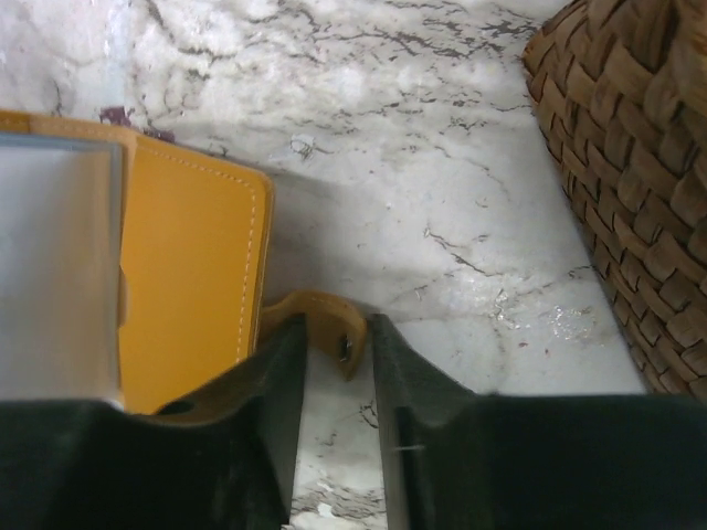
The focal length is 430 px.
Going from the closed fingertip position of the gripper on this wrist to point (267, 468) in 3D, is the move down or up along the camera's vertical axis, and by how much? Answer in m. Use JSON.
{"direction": "down", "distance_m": 0.018}

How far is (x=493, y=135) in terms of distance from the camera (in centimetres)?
13.3

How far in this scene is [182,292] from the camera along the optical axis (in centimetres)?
12.9

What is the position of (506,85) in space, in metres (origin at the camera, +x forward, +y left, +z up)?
(0.129, -0.045, 0.055)

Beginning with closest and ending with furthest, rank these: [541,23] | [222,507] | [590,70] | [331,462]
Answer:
[222,507]
[590,70]
[541,23]
[331,462]

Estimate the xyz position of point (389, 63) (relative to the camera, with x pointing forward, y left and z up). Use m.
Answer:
(0.129, -0.010, 0.061)

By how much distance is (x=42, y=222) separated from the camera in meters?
0.125

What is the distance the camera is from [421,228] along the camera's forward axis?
0.143 meters

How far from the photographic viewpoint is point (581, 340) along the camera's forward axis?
0.150m

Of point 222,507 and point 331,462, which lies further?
point 331,462

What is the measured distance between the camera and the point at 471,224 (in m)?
0.141

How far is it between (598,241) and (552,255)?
0.019 m

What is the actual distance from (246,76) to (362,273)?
73mm

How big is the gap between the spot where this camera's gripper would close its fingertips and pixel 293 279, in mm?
23

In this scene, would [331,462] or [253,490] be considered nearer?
[253,490]

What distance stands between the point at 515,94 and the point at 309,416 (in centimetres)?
13.4

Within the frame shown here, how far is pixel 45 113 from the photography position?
0.140 metres

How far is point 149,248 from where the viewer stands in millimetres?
132

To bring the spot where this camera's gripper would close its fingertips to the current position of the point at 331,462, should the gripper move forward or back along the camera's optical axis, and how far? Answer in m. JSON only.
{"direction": "forward", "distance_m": 0.023}

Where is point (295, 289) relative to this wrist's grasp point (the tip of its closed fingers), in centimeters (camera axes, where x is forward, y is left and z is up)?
(0.3, 1.6, 1.2)

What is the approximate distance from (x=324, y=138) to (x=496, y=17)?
0.201 ft

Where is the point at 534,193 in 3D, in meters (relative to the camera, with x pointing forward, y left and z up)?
(0.137, -0.056, 0.024)

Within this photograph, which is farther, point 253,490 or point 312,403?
point 312,403

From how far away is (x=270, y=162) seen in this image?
0.140 metres

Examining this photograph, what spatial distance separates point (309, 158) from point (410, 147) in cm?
3.2

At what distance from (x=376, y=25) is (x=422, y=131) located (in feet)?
0.110

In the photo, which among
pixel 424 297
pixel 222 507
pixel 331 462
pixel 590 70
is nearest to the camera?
pixel 222 507
